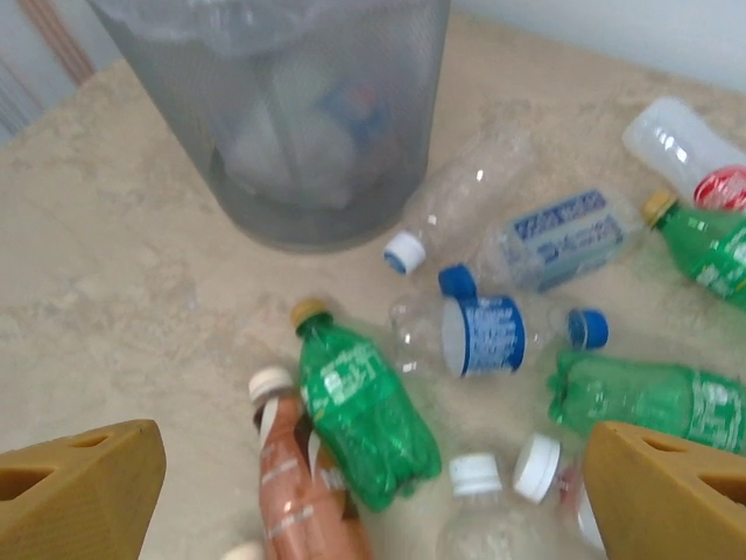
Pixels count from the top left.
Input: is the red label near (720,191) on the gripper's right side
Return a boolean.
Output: True
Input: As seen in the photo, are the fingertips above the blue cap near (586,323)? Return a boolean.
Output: False.
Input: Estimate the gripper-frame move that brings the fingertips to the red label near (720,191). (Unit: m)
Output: 0.285 metres to the right, 0.034 metres down, 0.302 metres forward.
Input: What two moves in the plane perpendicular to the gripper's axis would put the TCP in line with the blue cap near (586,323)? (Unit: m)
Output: 0.154 metres to the right, 0.107 metres down.
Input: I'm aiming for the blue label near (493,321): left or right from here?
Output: Right.
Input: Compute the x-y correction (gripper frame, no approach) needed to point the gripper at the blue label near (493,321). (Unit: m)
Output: 0.080 metres to the right, 0.093 metres down.
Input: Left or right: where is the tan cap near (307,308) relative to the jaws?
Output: Left.
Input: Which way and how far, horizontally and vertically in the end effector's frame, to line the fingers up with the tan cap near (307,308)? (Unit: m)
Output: 0.053 metres to the left, 0.110 metres down.
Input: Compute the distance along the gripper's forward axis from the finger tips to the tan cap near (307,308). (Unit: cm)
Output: 23.9 centimetres.
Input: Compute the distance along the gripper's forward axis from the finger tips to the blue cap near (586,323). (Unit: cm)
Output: 21.4 centimetres.
